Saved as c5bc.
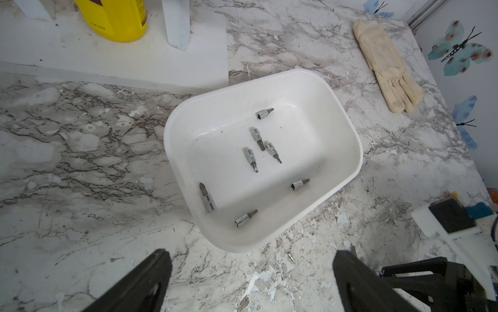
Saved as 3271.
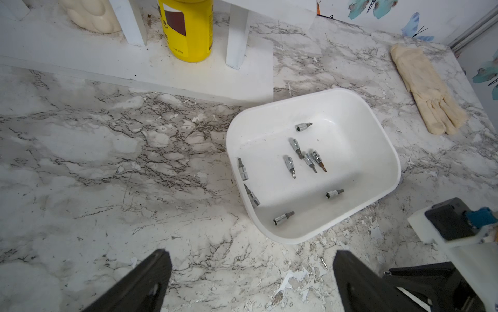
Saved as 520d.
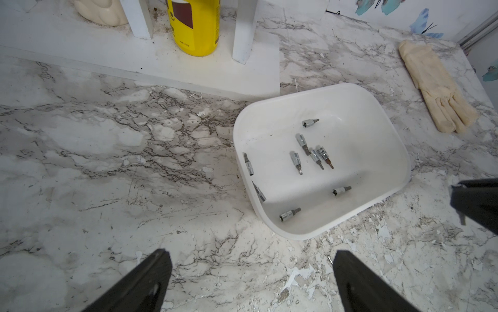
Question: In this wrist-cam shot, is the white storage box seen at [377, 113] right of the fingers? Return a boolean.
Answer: True

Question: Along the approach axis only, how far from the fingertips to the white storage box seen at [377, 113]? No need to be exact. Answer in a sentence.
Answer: Ignoring sideways offset, the white storage box seen at [377, 113] is ahead of the fingertips along the gripper's pointing direction by 22 centimetres.

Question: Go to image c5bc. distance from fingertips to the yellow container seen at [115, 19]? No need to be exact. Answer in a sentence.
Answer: Measured from the fingertips, the yellow container seen at [115, 19] is 28 centimetres away.

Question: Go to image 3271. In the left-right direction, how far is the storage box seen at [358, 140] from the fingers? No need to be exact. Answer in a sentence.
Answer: The left/right gap between the gripper fingers and the storage box seen at [358, 140] measures 19 centimetres to the right.

